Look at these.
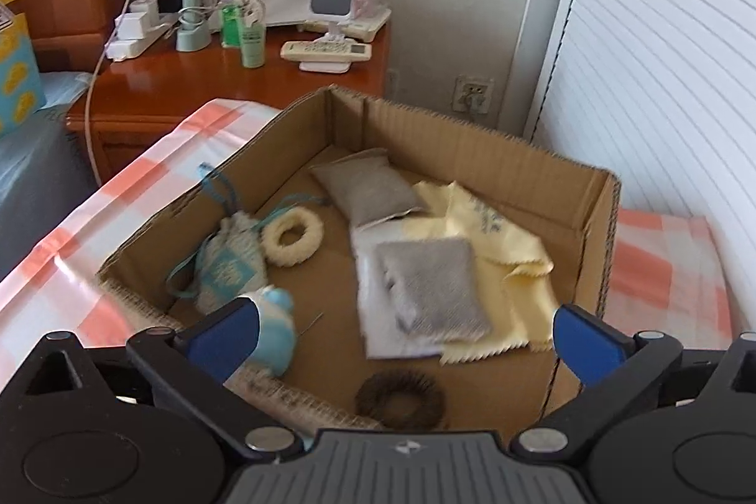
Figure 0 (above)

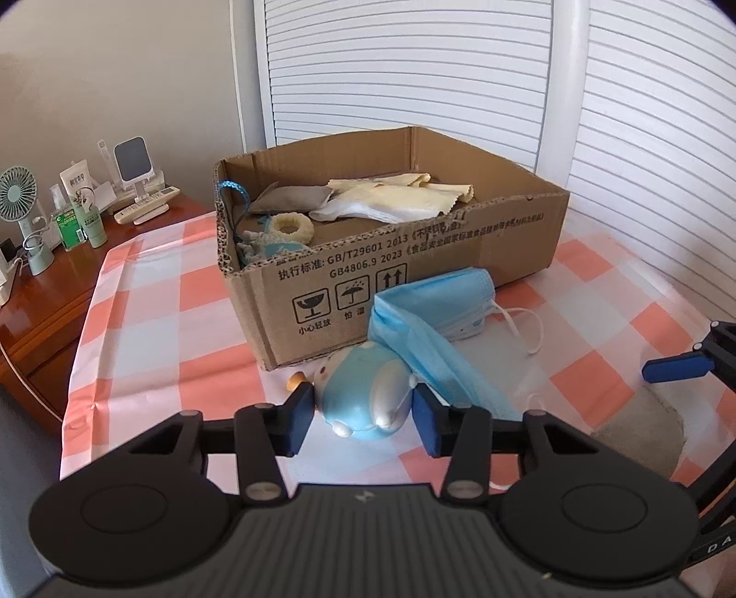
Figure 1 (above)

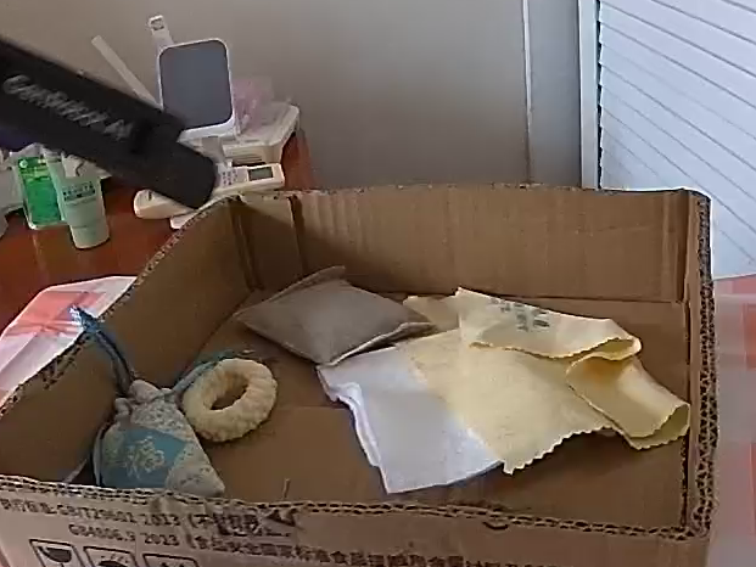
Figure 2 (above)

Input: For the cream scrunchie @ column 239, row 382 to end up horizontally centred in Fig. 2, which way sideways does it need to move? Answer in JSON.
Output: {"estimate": "right"}
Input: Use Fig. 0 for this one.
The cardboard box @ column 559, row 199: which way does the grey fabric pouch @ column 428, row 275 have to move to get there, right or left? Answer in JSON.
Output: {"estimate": "right"}
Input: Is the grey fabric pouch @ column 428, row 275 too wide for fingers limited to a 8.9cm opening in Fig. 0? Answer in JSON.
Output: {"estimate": false}
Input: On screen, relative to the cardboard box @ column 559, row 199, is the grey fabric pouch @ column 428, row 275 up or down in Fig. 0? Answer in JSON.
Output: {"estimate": "down"}
